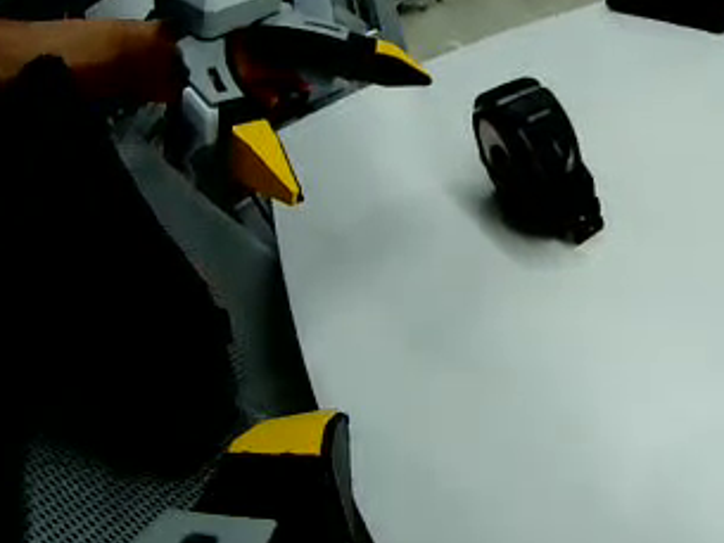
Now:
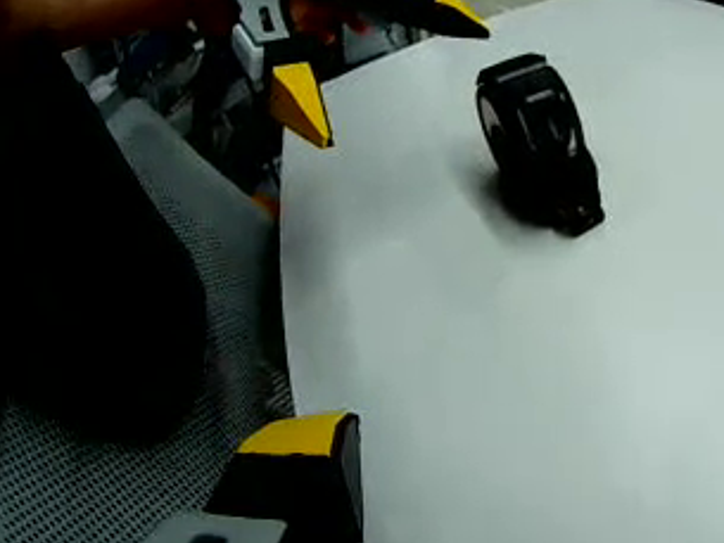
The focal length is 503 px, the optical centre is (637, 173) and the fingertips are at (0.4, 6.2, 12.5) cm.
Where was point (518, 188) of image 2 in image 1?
[518, 205]
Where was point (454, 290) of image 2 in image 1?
[461, 308]
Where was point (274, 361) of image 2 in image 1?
[291, 390]
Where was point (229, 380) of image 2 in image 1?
[253, 410]
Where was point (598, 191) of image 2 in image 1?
[596, 201]
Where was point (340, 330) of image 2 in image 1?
[350, 358]
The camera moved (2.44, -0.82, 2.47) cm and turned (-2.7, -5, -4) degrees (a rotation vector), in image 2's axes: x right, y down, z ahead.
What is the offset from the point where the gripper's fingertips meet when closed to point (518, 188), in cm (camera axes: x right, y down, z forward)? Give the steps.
Match in image 1: (518, 205)
Lens distortion: small
With the camera's turn undone = (518, 205) rotated by (2.7, 5, 4) degrees = (563, 174)
Shift in x = 563 - 518 = 45 px
Pixels from centre = 563 - 637 = -74 px
Depth = (focal length * move right - pixels from centre * move ahead) / shift = (503 * 2.44 - (-74) * 2.47) / 45 = (1227.32 - (-182.78)) / 45 = 1410.1 / 45 = 31.3 cm
Right of the camera = (x - centre x) * depth / focal length = (518 - 637) * 31.3 / 503 = -7.4 cm
Down from the camera = (y - centre y) * depth / focal length = (188 - 173) * 31.3 / 503 = 0.9 cm
Offset = (right, down, depth) - fingertips = (-7.4, 0.9, 31.3) - (0.4, 6.2, 12.5) = (-7.8, -5.3, 18.8) cm
Between the fingers? no
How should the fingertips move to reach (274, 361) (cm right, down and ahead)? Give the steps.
Match in image 1: (291, 390)
Lens distortion: too large to triangulate
Estimated depth ~ 24.2 cm
Right of the camera ~ -23.0 cm
Down from the camera ~ 12.0 cm
Offset = (right, down, depth) - fingertips = (-23.0, 12.0, 24.2) - (0.4, 6.2, 12.5) = (-23.4, 5.8, 11.7) cm
Between the fingers? no
